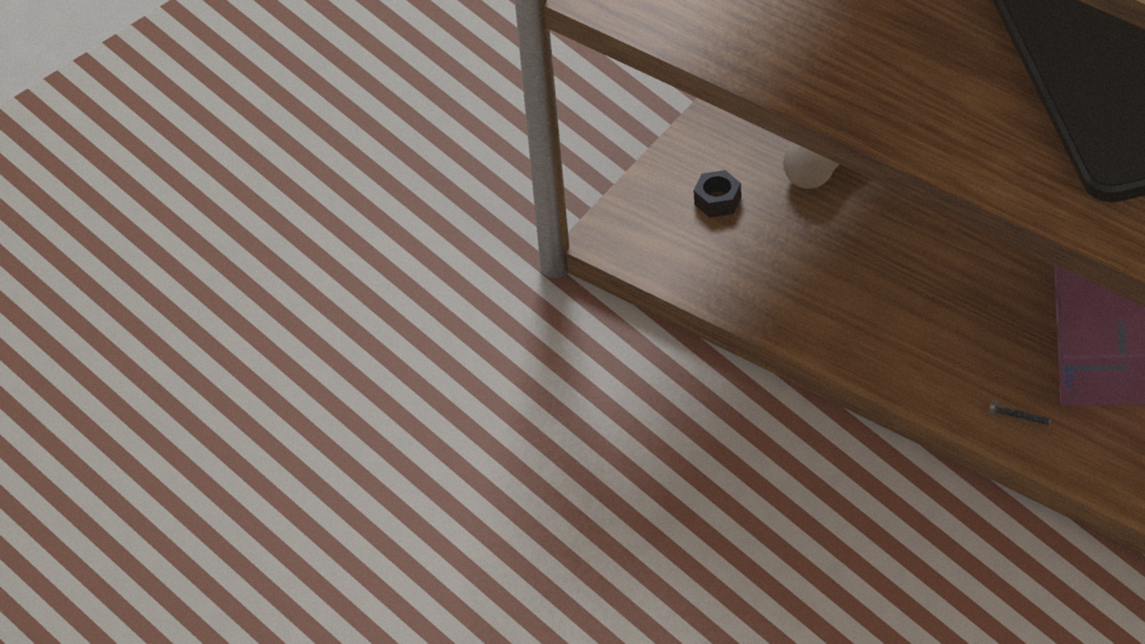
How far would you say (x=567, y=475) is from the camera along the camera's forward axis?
1.928 metres

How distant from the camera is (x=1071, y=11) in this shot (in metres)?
1.860

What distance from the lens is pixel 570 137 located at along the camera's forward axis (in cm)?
204.7

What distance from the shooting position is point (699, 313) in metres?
1.962

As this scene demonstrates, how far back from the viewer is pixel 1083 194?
1.810 m

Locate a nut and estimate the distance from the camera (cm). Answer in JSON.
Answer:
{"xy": [714, 185], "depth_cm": 200.2}

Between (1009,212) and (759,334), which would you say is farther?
(759,334)

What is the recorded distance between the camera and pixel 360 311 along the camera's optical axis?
6.531 ft

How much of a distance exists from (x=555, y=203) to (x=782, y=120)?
0.145 meters

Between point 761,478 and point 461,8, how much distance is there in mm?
281

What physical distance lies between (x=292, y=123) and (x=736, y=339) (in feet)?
0.721

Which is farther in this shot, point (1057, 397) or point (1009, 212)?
point (1057, 397)

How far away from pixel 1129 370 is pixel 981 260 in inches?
3.67

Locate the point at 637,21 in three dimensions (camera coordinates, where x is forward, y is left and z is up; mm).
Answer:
(1882, -23, 109)

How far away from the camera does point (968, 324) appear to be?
1.950 metres

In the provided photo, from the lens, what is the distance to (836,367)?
193.9cm

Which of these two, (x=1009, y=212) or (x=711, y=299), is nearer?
(x=1009, y=212)

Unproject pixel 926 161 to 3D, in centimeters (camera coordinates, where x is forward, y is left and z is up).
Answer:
(182.6, -12.4, 5.6)
